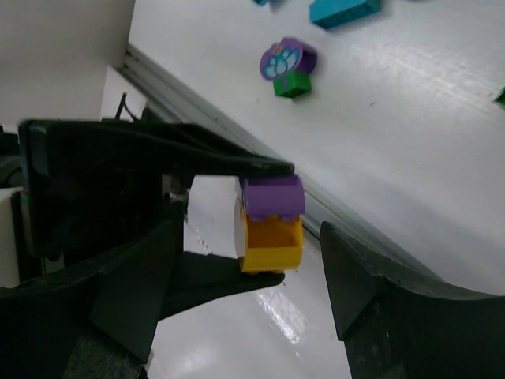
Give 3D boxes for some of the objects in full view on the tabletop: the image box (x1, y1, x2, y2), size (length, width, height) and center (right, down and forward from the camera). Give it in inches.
- purple flower toy block: [260, 37, 317, 81]; [2.4, 1.6, 1.3]; [1.8, -6.0, 14.3] in
- green toy block: [273, 71, 312, 99]; [1.3, 0.8, 1.3]; [1.9, -4.8, 14.3] in

